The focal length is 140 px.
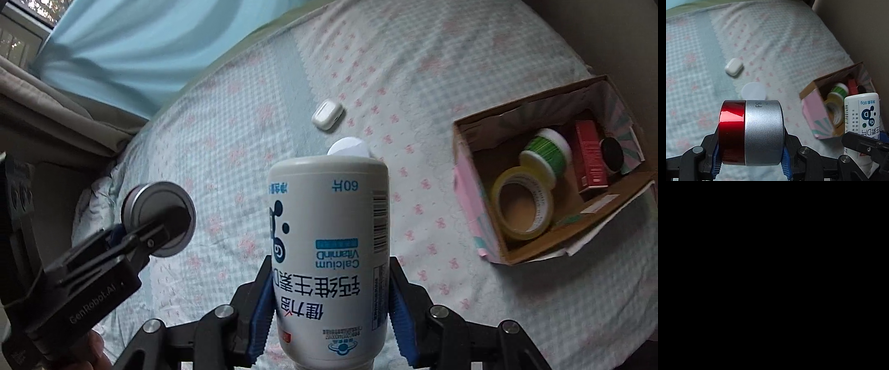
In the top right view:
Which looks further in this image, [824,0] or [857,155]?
[824,0]

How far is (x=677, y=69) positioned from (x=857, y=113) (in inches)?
18.45

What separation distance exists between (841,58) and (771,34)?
341 mm

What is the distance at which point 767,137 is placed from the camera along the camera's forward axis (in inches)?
3.22

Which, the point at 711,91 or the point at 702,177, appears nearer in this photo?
the point at 702,177

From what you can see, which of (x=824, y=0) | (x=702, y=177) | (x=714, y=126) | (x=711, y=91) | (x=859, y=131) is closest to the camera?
(x=702, y=177)

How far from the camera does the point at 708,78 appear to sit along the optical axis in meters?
0.386

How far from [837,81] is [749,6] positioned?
0.513 m

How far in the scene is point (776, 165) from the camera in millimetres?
351

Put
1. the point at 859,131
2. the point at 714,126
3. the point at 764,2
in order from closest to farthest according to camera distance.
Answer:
the point at 859,131 < the point at 714,126 < the point at 764,2

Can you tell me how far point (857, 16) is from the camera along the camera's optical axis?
2.124 ft

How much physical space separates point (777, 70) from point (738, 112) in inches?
15.51

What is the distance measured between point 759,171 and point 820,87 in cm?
33.5

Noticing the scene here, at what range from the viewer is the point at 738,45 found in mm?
464

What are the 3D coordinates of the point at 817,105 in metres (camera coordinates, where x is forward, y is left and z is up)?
(0.380, -0.114, -0.042)

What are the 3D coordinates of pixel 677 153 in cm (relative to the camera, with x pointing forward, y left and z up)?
(27.4, 25.5, -17.3)

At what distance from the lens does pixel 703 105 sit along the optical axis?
0.352 meters

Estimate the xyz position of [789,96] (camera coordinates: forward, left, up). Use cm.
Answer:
(44.9, -3.9, -2.0)

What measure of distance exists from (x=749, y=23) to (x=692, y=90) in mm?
354

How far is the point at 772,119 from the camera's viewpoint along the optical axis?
87 mm

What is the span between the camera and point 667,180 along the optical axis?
0.151 ft

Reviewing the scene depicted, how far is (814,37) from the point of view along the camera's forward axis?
23.95 inches

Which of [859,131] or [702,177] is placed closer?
[702,177]
